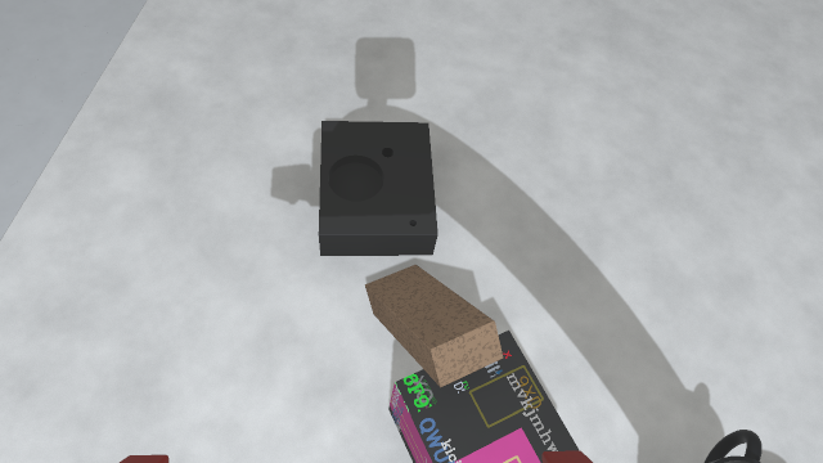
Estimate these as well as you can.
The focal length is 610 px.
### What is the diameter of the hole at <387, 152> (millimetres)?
12

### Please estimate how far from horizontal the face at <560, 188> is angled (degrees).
0

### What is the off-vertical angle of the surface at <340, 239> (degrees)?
2

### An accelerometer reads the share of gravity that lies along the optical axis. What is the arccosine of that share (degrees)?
31

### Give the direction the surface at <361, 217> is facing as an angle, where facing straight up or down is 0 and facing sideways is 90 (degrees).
0

